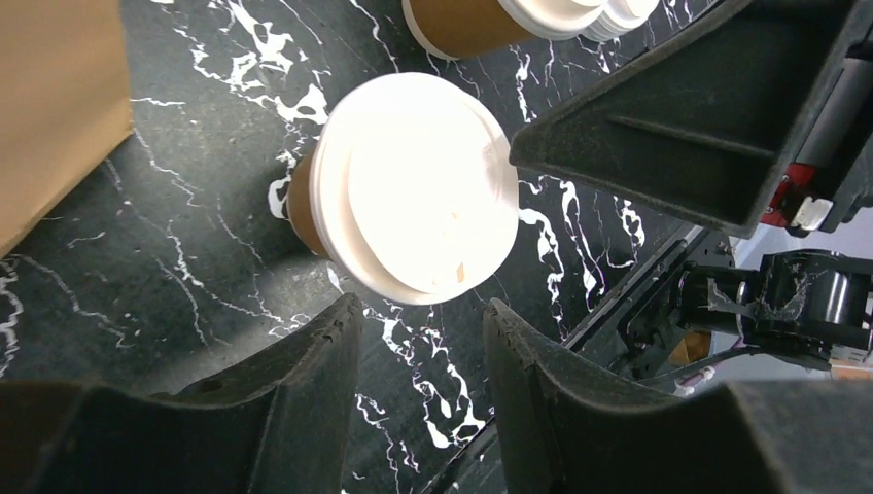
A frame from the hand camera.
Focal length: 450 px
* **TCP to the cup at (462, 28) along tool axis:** 16.3 centimetres
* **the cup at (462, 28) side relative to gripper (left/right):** Right
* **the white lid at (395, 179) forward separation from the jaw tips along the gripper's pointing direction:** 3.5 centimetres
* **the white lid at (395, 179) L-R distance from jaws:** Left: 0.9 centimetres
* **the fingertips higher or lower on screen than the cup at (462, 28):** Lower
